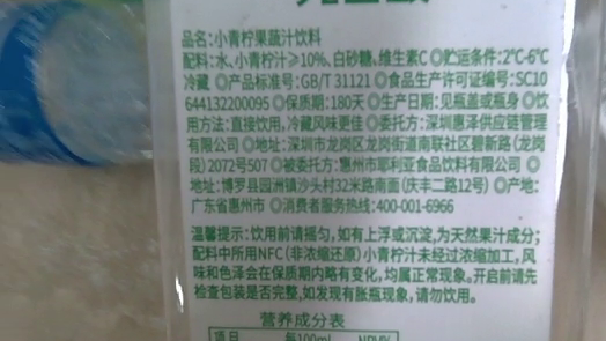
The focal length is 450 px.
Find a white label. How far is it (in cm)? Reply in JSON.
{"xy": [368, 74], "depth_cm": 6.0}
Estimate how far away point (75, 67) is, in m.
0.154
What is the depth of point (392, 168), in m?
0.061
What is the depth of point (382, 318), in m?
0.063
